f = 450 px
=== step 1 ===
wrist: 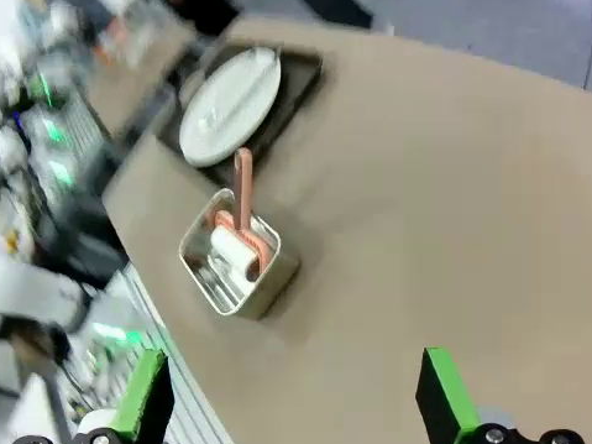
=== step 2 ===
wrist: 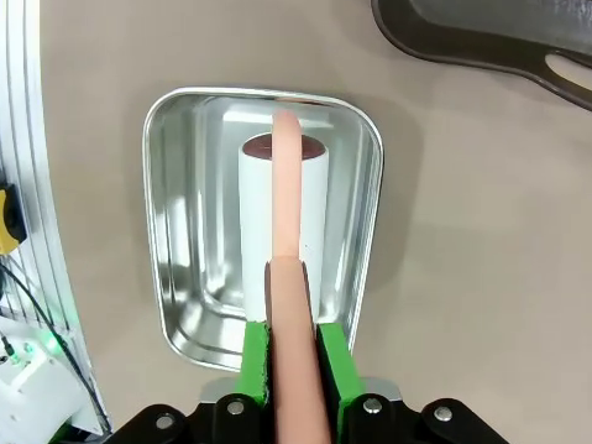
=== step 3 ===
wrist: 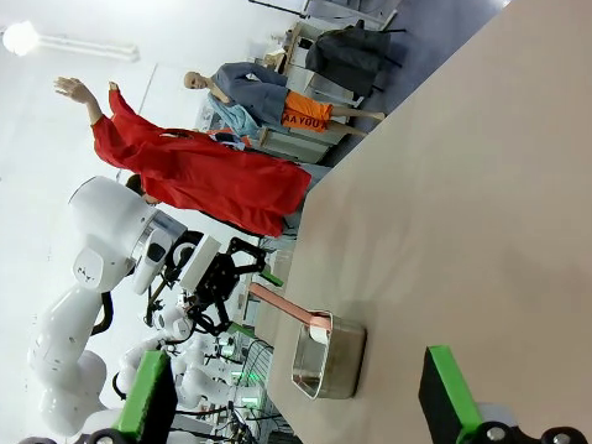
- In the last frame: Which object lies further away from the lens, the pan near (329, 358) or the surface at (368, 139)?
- the surface at (368, 139)
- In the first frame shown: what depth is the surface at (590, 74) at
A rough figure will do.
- around 1290 mm
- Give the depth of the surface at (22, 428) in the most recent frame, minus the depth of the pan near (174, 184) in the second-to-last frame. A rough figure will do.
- 3548 mm
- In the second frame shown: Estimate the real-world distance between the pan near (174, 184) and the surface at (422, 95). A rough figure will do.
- around 159 mm
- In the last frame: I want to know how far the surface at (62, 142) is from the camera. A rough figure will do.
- around 4256 mm
